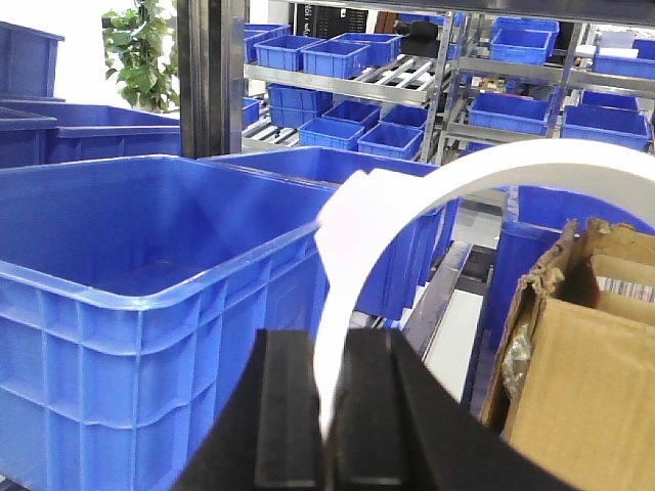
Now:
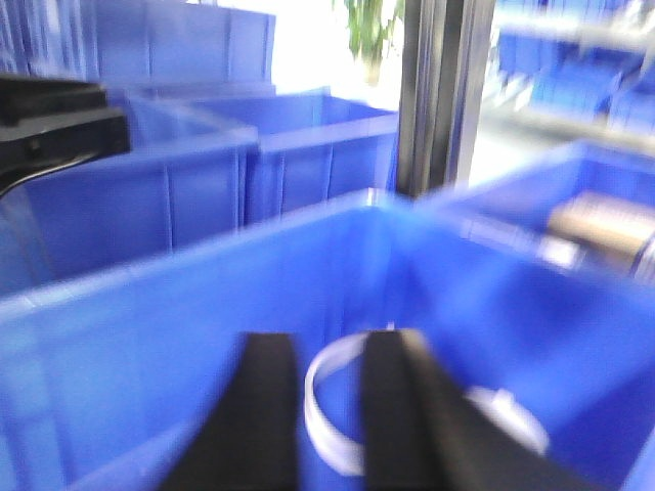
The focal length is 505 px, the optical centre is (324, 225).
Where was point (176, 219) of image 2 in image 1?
out of view
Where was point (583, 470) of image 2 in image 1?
hidden
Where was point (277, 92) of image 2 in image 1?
[66, 102]
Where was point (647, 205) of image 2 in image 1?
hidden
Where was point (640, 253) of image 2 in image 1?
hidden
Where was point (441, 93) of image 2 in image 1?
[212, 97]
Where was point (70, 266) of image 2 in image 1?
out of view
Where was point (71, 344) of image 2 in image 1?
out of view
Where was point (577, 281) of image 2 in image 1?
[299, 187]
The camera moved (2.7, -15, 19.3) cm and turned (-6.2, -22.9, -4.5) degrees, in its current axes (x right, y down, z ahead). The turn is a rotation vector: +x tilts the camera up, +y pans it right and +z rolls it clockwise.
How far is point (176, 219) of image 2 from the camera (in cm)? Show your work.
Match in image 1: out of view, so can't triangulate
Depth ≈ 60.8 cm
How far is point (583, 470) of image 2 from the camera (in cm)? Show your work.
Match in image 1: hidden, so can't triangulate
Depth ≈ 42.9 cm
